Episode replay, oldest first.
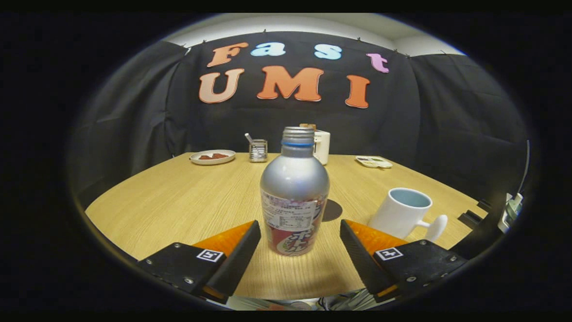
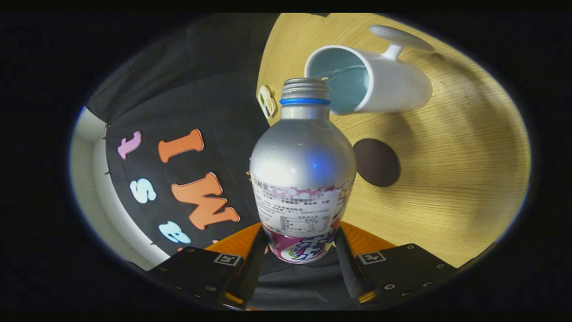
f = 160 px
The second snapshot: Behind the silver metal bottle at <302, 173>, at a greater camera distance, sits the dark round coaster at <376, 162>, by 4.3 inches.
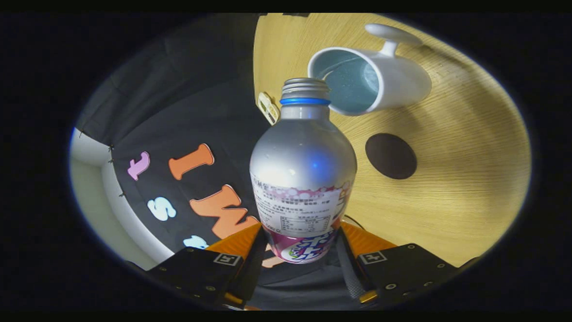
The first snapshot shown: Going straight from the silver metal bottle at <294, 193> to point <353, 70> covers 33.4 inches.
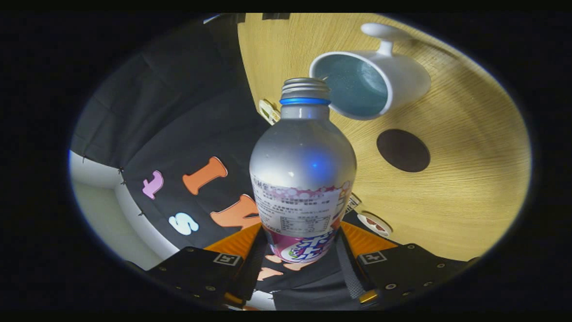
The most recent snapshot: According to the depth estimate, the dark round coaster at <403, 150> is 6.6 inches from the camera.
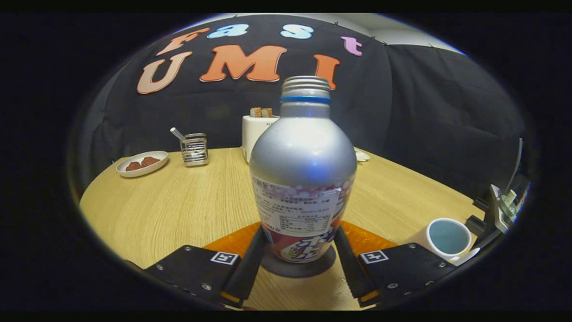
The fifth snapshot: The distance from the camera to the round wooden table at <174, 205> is 8.5 inches.
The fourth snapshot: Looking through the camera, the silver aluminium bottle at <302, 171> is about 2.9 inches away.
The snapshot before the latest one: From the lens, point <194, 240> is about 24.0 inches away.
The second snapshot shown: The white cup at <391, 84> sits 3.0 inches from the camera.
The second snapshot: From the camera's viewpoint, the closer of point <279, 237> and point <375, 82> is point <375, 82>.
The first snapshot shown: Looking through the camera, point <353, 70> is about 25.5 inches away.
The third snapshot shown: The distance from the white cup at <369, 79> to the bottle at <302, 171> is 5.6 inches.
